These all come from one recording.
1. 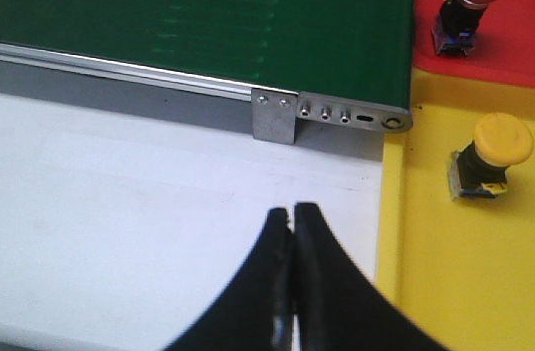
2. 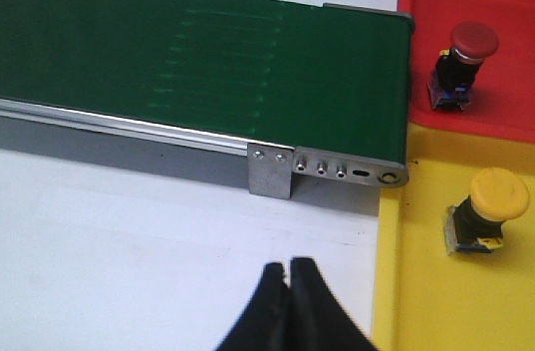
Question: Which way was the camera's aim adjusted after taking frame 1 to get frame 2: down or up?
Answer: up

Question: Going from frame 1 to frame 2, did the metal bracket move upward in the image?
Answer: no

